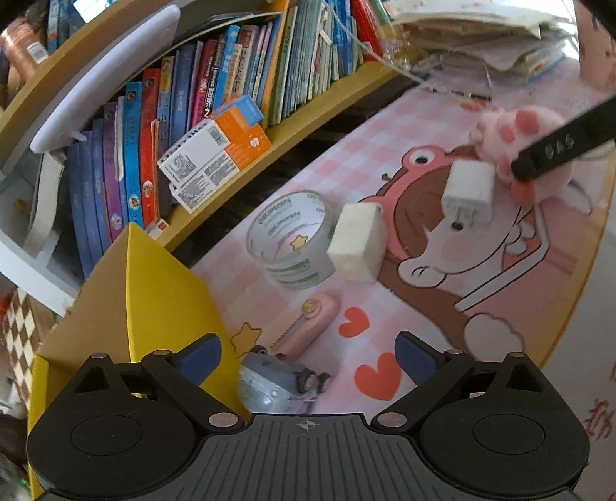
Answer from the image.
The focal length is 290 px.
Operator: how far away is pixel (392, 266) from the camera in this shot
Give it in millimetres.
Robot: 228 mm
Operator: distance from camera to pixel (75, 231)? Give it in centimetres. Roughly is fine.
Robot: 32 cm
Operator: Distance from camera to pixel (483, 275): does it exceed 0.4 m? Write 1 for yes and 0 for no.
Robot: 0
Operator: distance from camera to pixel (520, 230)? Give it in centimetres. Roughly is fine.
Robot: 19 cm
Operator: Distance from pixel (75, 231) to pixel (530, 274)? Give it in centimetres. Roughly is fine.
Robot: 53 cm
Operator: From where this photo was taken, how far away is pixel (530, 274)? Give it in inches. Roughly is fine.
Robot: 7 in
